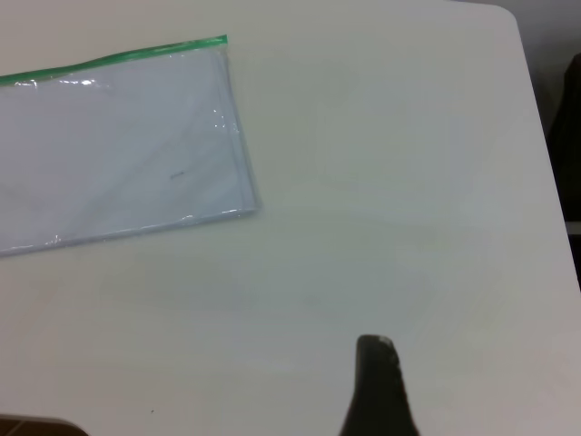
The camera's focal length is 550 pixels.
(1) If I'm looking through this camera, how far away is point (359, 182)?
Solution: 56.8cm
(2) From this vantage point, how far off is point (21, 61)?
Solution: 62.9cm
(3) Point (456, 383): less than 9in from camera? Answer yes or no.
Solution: no
